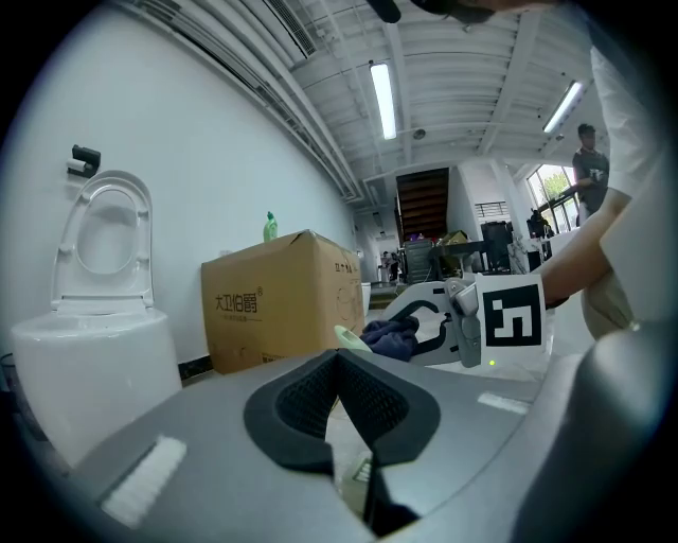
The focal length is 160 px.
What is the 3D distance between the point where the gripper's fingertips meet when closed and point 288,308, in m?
0.446

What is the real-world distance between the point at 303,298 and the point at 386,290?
8.715 feet

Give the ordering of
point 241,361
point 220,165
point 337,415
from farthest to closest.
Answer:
point 220,165 → point 241,361 → point 337,415

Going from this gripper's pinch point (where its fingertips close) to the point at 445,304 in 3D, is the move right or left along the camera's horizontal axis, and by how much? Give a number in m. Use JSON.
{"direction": "right", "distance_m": 0.118}

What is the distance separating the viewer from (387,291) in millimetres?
2897

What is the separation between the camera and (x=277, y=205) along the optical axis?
1.506m

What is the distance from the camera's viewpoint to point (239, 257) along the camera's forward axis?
619 millimetres

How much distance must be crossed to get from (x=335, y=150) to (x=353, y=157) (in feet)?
2.760

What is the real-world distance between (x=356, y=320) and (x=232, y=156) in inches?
60.05

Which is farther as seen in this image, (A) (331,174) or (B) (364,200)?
(B) (364,200)

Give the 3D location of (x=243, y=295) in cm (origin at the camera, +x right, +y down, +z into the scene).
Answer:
(-38.9, 10.3, 59.2)

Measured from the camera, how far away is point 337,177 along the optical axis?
115.05 inches

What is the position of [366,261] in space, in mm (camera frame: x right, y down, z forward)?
(831, -266, 4798)

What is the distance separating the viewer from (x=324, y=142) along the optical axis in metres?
2.004

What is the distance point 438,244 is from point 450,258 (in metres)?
0.405

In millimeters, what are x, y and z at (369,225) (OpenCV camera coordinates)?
(1016, -1492, 5156)

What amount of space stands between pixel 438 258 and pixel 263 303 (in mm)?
2556

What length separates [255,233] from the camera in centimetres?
122.6

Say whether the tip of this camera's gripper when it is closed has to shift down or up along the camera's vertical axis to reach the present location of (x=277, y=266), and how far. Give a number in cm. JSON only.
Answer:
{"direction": "up", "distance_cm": 6.5}

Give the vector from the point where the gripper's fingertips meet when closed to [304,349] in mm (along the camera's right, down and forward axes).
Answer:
(-120, 208, 380)

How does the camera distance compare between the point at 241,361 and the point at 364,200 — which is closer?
the point at 241,361

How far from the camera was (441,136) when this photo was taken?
83.01 inches

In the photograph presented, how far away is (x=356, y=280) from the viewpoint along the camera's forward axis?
2.709 ft

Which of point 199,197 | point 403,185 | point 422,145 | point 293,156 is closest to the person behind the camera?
point 199,197

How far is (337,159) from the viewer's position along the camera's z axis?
2.424 m

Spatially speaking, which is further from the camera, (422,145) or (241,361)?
(422,145)

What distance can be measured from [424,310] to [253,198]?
227.8 centimetres
